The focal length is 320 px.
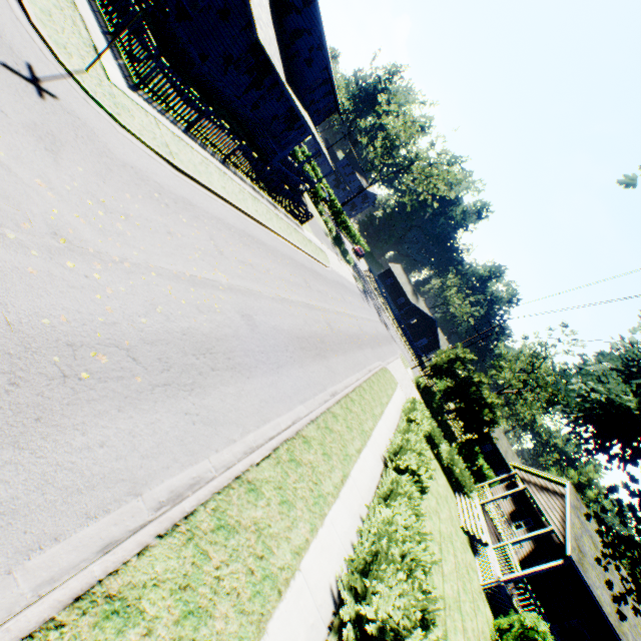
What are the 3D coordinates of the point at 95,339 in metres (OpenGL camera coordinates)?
(-3.31, -0.27, -4.71)

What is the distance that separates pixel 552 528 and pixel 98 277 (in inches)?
924

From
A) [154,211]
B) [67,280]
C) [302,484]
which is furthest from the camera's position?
[154,211]

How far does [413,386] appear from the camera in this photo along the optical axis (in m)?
34.4

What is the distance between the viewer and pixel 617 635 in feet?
45.8

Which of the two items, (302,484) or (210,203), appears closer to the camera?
(302,484)

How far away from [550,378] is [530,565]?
37638 millimetres

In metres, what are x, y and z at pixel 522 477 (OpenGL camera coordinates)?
(14.69, -11.41, -23.33)

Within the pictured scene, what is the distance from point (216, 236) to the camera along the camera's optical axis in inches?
406

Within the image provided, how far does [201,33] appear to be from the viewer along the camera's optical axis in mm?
17922

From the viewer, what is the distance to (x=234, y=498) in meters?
5.30

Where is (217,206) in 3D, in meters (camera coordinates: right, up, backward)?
(-3.78, 4.18, -11.80)

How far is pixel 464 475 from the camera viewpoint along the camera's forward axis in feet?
78.1

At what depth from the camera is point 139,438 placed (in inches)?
178

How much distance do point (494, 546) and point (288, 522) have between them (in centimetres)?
1836

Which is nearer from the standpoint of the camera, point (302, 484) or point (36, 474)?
point (36, 474)

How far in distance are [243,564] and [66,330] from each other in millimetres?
4247

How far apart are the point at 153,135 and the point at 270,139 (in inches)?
879

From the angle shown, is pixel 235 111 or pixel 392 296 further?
pixel 392 296

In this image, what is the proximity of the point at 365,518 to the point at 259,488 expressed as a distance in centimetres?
402

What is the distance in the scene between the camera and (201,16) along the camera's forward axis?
17703mm

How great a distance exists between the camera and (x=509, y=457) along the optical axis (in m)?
60.8

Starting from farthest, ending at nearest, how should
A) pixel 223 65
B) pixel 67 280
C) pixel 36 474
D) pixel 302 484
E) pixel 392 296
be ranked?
pixel 392 296
pixel 223 65
pixel 302 484
pixel 67 280
pixel 36 474
